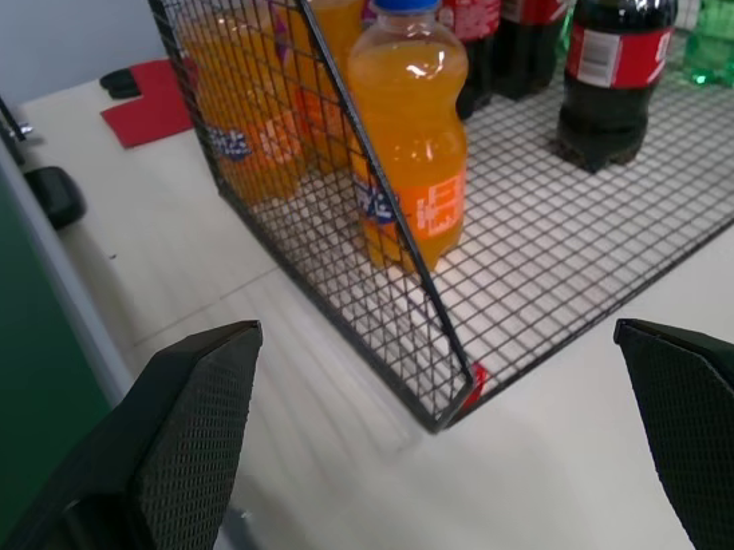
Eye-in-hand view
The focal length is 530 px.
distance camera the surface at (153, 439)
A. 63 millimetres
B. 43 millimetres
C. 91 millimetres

A

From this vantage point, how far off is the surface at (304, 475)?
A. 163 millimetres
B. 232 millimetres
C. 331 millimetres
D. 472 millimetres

B

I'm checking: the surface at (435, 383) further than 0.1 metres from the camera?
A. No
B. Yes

B

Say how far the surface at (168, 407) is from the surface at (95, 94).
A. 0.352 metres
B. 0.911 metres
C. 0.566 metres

C

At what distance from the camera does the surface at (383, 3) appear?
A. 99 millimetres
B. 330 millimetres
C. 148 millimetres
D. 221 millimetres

D

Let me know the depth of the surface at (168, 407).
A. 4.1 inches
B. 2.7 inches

B

